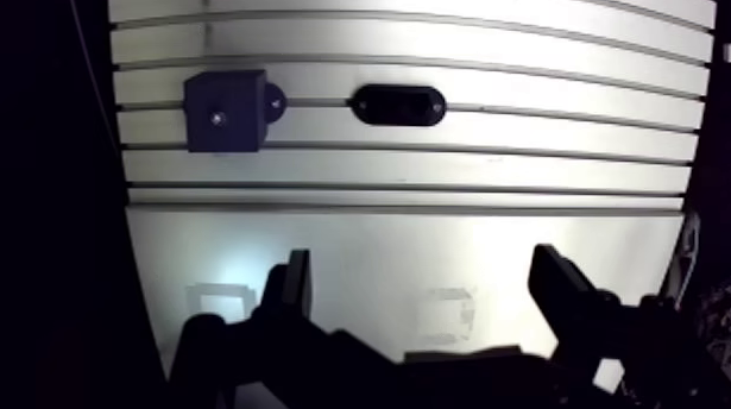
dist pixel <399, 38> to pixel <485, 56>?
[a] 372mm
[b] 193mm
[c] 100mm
c
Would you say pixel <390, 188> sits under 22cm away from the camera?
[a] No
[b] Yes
a
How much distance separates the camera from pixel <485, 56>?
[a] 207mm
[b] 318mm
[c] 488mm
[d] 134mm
c
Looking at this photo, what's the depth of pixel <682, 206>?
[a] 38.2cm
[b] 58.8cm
b
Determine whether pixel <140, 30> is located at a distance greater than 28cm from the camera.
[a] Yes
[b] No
a
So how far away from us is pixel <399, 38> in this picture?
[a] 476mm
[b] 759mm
a
